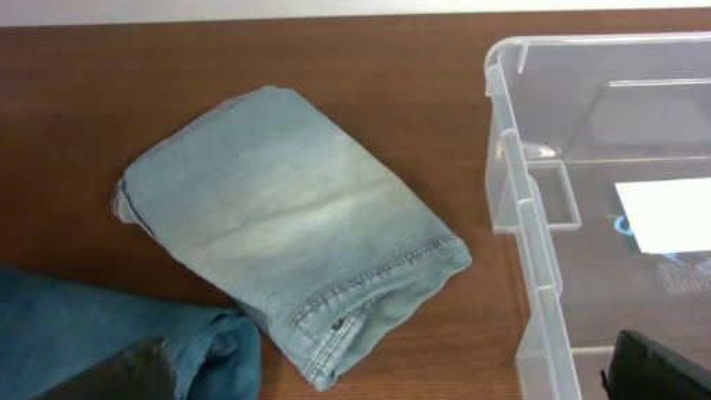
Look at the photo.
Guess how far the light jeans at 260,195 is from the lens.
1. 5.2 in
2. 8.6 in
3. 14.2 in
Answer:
3.
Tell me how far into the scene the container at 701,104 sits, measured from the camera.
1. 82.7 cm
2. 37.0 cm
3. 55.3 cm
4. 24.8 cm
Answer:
2.
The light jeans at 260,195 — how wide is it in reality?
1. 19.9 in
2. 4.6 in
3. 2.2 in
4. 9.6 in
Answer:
4.
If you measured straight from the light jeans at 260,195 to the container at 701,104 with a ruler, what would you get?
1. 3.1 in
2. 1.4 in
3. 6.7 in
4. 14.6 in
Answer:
4.
